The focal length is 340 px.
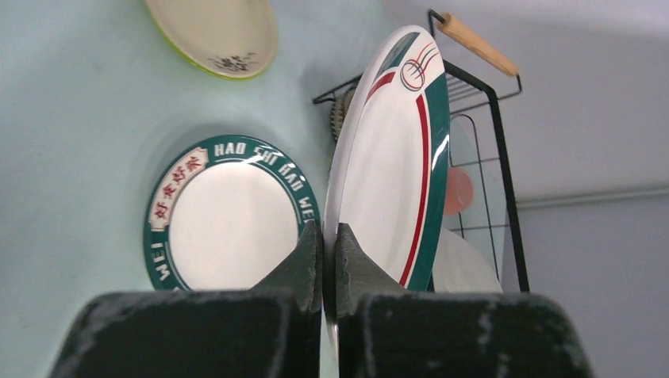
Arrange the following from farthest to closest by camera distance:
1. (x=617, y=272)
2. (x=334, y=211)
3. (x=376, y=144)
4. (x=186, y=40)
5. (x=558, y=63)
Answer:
(x=617, y=272) > (x=558, y=63) > (x=186, y=40) > (x=376, y=144) > (x=334, y=211)

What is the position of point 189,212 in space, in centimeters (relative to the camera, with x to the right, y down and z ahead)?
(-13.2, 2.2, 30.9)

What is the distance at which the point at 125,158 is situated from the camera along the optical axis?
0.29 metres

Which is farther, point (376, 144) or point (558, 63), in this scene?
point (558, 63)

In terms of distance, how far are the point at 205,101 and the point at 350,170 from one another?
23.9 centimetres

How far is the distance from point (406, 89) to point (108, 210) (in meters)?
0.25

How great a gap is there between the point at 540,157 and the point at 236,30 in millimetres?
813

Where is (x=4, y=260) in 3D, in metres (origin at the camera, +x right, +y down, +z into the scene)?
(-0.224, 0.048, 0.231)

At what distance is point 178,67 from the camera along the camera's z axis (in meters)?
0.34

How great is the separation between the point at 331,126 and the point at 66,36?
0.28 metres

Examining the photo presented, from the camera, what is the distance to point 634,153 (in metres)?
0.77

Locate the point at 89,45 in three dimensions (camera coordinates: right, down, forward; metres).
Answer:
(-0.205, -0.120, 0.284)

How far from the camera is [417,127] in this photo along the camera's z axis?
9.45 inches

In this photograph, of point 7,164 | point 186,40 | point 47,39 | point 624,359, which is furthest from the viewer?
point 624,359

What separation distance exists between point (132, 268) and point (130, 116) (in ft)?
0.43

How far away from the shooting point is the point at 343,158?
0.429 ft

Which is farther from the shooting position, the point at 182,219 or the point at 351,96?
the point at 351,96

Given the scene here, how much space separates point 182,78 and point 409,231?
26.4 centimetres

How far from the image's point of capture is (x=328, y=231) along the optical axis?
125mm

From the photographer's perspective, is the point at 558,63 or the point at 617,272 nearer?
the point at 558,63

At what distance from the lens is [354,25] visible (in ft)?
1.86

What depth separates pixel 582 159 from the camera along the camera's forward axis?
83.4 centimetres

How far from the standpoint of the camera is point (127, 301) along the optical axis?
3.4cm
